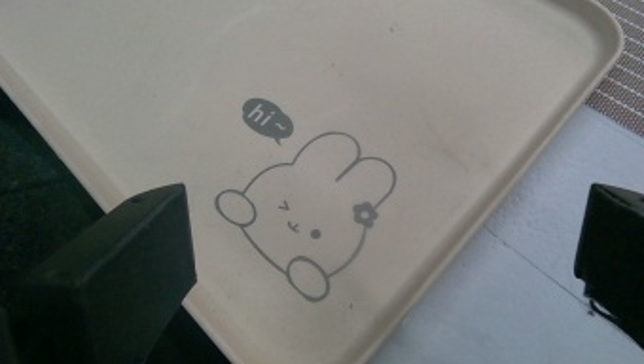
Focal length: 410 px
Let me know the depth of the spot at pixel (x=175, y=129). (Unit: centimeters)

21.4 cm

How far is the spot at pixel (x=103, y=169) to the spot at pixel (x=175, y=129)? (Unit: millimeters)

38 mm

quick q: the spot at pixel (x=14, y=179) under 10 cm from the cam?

No

